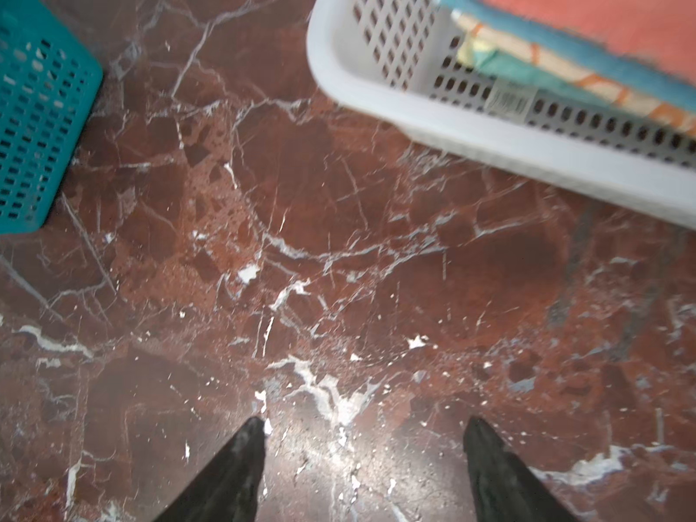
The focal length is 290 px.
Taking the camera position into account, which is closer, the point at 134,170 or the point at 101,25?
the point at 134,170

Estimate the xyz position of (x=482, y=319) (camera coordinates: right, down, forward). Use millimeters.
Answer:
(99, 40, 210)

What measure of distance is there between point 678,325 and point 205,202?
378 millimetres

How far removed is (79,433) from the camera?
0.306m

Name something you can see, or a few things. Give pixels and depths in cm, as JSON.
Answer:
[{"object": "white basket", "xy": [519, 154], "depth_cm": 11.7}]

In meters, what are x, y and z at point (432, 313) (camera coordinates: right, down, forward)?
(0.064, 0.038, 0.221)

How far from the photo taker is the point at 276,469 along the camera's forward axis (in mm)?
243

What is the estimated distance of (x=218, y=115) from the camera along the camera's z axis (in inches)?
11.78

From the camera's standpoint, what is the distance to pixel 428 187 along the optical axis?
232 millimetres

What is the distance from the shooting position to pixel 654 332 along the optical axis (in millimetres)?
180

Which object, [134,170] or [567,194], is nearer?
[567,194]

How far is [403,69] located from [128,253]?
31.0 centimetres

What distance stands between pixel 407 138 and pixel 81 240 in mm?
359

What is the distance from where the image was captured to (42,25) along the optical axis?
0.287m

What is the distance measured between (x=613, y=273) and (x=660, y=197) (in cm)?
11.4

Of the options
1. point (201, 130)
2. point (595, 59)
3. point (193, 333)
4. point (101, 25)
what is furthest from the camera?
point (101, 25)

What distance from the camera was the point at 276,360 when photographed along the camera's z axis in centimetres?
25.4

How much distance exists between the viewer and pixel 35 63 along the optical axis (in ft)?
0.954
